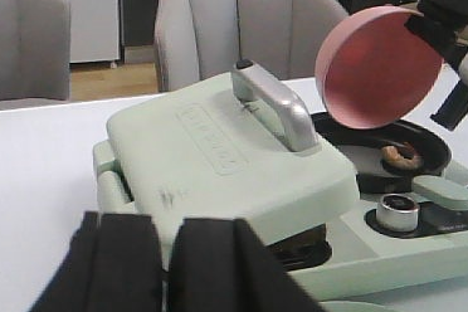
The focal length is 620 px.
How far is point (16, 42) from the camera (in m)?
1.761
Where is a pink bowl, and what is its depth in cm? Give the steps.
Position in the image: (375, 68)
Endpoints: (345, 19), (402, 115)
Size in the image = √((402 - 345)² + (115 - 19)²) = 112 px
Actual size ≈ 11.9 cm
Distance from the camera = focal length · actual size / size in the image = 620 · 11.9 / 112 = 65.9 cm
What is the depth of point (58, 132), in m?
0.860
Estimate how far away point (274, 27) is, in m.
1.516
